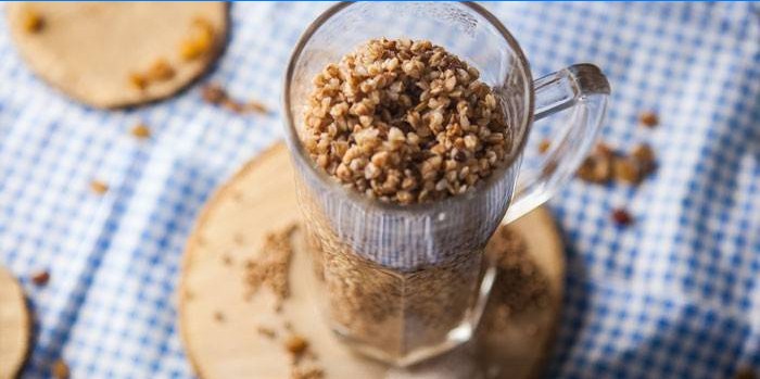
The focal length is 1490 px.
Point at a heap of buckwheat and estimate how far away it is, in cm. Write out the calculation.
Location: (404, 123)
Opposite edges: (308, 108), (510, 140)
Apparent size = sqrt((510 - 308)**2 + (140 - 108)**2) = 205 px
Actual size ~ 6.1 cm
Depth = focal length * actual size / apparent size = 1490 * 6.1 / 205 = 44.3 cm
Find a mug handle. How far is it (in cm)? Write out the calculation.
Location: (567, 135)
Opposite edges: (510, 222), (591, 64)
Apparent size = sqrt((591 - 510)**2 + (222 - 64)**2) = 178 px
Actual size ~ 6.1 cm
Depth = focal length * actual size / apparent size = 1490 * 6.1 / 178 = 51.1 cm
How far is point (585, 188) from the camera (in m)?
0.61
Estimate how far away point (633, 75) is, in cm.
62.9
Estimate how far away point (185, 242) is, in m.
0.60
